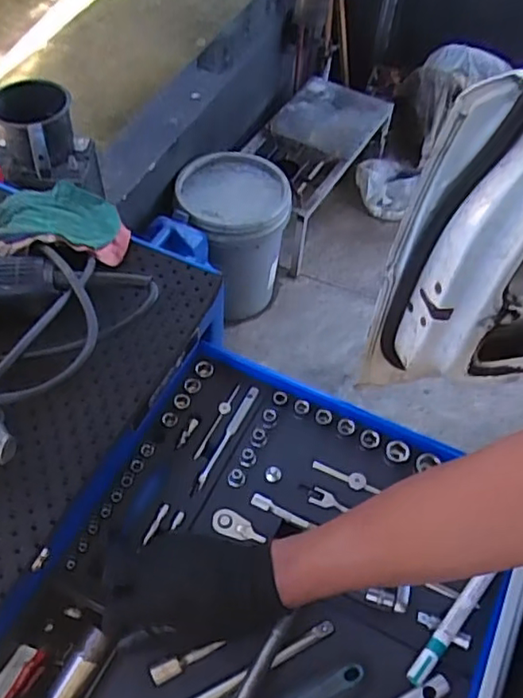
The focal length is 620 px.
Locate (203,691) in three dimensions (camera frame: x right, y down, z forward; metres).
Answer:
(-0.049, 0.290, 0.501)

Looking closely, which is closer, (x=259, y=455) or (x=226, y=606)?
(x=226, y=606)

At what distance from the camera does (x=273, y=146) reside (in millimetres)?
1787

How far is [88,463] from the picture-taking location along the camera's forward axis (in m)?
0.530

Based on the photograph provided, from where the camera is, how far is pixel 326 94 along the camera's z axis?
210.7 centimetres

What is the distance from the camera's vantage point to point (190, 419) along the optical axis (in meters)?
0.649

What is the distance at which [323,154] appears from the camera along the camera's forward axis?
74.28 inches

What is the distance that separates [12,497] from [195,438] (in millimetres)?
196

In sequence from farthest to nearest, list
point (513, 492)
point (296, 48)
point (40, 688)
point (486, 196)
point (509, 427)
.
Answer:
point (296, 48)
point (509, 427)
point (486, 196)
point (40, 688)
point (513, 492)

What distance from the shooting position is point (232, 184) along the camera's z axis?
1570 mm

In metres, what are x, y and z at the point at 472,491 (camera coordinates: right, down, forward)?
(0.142, 0.096, 0.413)

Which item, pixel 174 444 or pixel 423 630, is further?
pixel 174 444

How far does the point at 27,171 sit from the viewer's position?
112.9 centimetres

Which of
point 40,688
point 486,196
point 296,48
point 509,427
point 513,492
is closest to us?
point 513,492

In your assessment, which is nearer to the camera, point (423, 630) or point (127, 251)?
point (423, 630)

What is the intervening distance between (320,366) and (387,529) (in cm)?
139.3

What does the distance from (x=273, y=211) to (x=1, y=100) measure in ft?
2.175

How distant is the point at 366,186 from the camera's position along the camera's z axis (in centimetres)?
210.9

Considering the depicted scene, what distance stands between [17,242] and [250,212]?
98.4 cm

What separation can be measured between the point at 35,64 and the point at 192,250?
141.1 cm

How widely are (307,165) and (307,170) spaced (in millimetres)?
14

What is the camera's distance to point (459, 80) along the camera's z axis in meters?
2.268

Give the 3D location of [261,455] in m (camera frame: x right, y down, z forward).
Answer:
(0.000, 0.110, 0.631)
